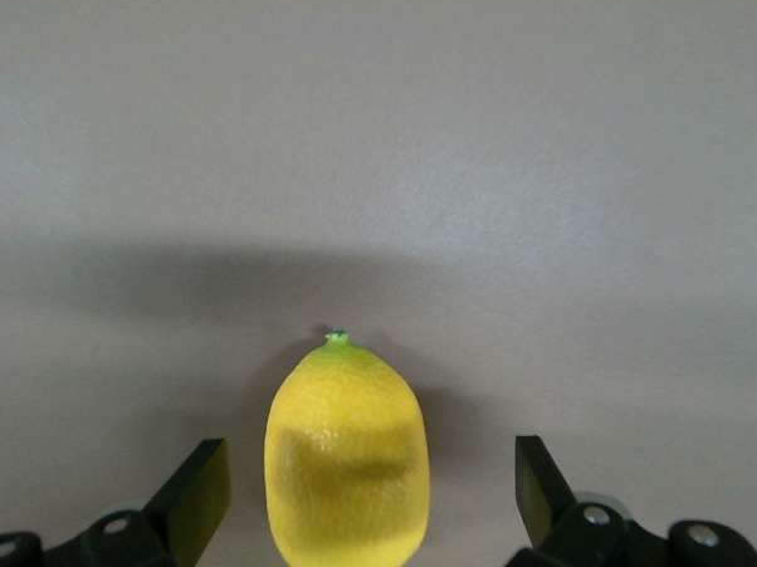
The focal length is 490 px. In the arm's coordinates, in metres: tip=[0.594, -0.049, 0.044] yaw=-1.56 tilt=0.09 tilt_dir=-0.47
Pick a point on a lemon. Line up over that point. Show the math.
Lemon: at (346, 454)
Where the gripper would land: (373, 444)
Offset right in the picture ≈ -0.008 m
Offset up in the picture ≈ 0.001 m
Picture right, in the arm's axes = (cos(yaw), sin(yaw)) = (cos(-1.56), sin(-1.56)) = (0.011, -1.000)
Picture up, in the arm's axes = (-sin(yaw), cos(yaw)) = (1.000, 0.011)
Move = offset right × picture right + offset up × picture up = -0.008 × (0.011, -1.000) + 0.001 × (1.000, 0.011) = (0.001, 0.008) m
Goal = tip + move = (0.594, -0.049) + (0.001, 0.008) = (0.595, -0.041) m
Distance to move = √(0.001² + 0.008²) = 0.008 m
Lined up already (within 0.02 m)? 0.008 < 0.02, so yes
